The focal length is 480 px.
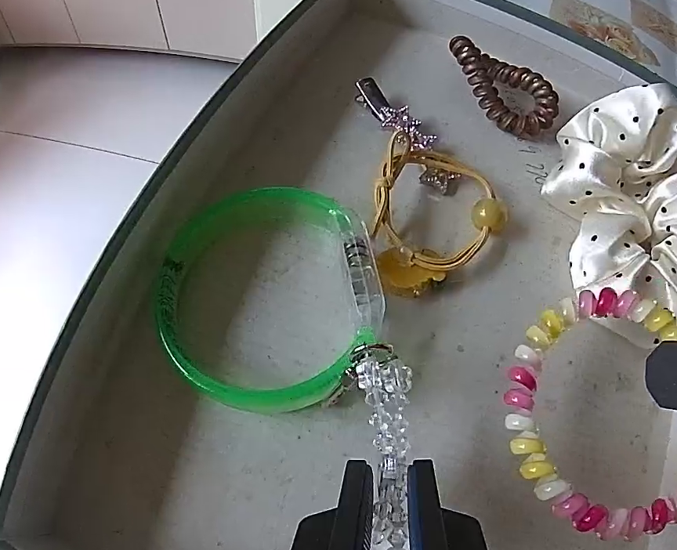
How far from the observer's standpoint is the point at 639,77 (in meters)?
0.203

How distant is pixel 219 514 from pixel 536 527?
0.103m

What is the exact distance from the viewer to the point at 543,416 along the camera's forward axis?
14.9 centimetres

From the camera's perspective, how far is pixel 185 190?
0.163 meters

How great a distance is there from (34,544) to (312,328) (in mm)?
116

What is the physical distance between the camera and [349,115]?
0.202m

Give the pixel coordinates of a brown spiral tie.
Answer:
(504, 85)

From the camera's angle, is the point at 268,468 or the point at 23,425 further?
the point at 268,468

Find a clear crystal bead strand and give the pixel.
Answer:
[385, 395]

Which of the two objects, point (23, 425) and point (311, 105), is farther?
point (311, 105)

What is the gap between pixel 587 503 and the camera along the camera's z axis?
0.112 metres

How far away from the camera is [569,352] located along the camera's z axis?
6.30 inches

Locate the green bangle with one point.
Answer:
(260, 293)

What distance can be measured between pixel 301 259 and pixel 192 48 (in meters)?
0.967

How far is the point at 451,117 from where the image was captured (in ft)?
0.675

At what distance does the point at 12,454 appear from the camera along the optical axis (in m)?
0.107

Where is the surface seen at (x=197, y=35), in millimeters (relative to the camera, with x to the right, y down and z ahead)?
(-302, -509, 902)

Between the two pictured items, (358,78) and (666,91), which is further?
(358,78)

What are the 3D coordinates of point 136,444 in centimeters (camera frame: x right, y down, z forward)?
(-6.7, 5.2, 14.0)

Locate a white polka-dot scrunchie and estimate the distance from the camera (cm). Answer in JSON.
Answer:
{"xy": [635, 191], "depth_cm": 17.2}

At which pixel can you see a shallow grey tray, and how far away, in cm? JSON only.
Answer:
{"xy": [88, 442], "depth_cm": 13.7}

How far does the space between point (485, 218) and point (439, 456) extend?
8.6 centimetres

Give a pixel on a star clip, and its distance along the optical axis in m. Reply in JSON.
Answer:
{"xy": [393, 113], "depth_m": 0.192}
